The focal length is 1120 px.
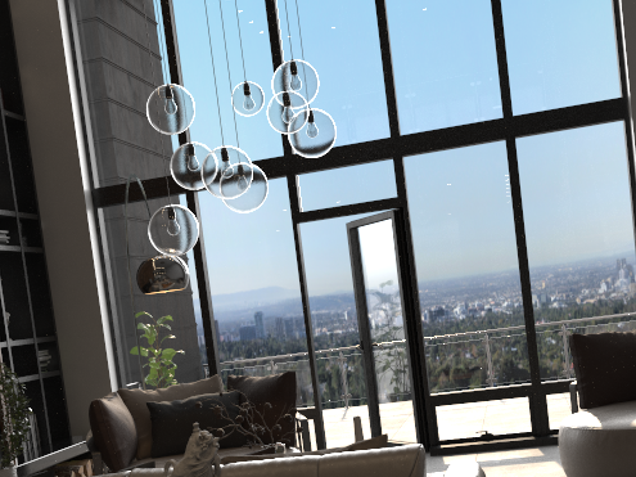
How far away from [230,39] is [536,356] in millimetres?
3543

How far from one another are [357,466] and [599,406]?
4.32 m

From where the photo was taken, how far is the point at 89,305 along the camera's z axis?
936cm

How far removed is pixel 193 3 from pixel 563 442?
4.80 m

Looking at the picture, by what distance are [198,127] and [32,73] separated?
4.77ft

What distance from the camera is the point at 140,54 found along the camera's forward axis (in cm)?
964

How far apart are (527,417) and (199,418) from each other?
2.87 metres

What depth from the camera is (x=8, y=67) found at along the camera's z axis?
9.51 metres

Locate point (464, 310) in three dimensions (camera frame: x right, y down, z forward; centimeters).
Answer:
(116, 58, 913)

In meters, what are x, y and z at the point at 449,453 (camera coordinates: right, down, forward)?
(1.04, 1.68, 8.85)

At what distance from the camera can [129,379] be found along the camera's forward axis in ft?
31.4

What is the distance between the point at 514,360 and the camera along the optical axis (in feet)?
29.7

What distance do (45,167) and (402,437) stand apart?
148 inches

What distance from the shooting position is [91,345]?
9346 millimetres

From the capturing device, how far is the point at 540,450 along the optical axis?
27.9ft

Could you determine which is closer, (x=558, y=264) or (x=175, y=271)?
(x=175, y=271)

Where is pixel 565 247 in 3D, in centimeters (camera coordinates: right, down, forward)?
(190, 9, 902)

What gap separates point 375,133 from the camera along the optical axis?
9.30 meters

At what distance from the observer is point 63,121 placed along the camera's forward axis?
31.0ft

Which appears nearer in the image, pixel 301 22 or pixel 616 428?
pixel 616 428

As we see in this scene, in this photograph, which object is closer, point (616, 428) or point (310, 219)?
point (616, 428)
